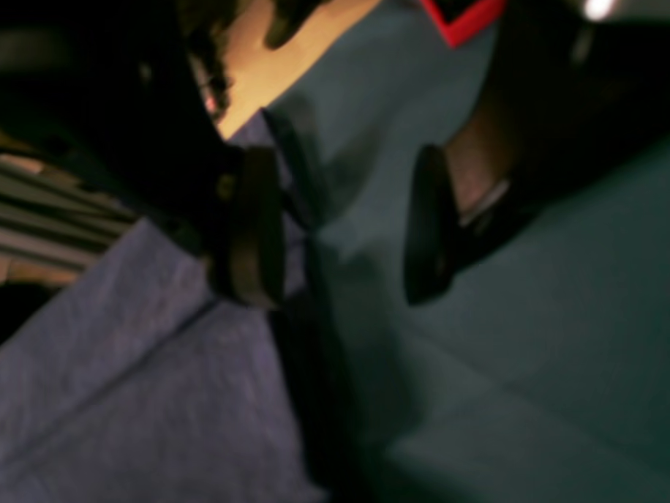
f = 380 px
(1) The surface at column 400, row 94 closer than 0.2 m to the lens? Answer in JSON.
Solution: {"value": true}
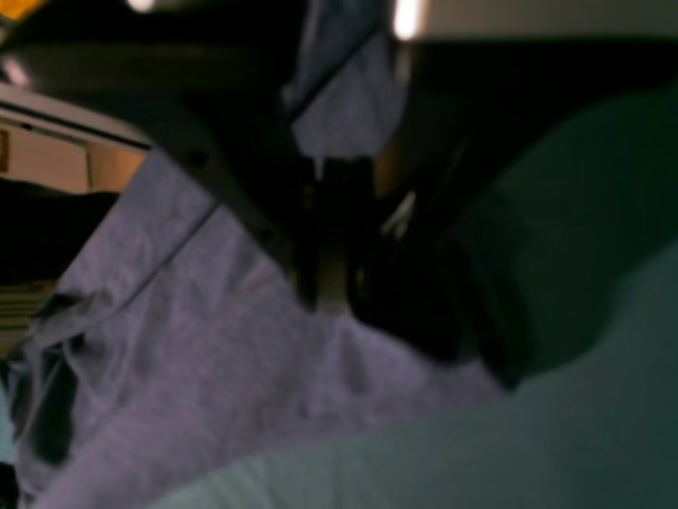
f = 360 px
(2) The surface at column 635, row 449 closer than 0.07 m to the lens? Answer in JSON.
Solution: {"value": false}
